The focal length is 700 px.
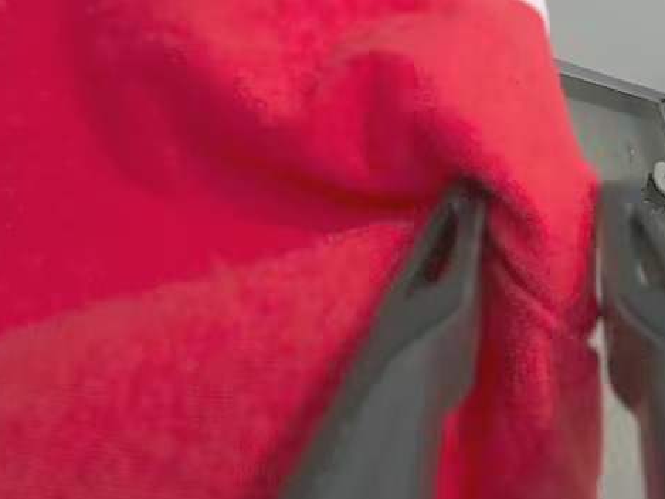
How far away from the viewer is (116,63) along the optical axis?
4.83 inches

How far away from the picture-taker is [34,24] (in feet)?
0.407

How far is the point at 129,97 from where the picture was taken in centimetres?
12.2

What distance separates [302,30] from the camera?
0.120m

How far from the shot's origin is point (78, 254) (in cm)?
12.2

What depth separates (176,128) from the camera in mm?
122

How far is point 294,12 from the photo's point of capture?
12.1cm

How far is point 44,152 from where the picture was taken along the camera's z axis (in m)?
0.123

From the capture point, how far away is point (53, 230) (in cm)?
12.2
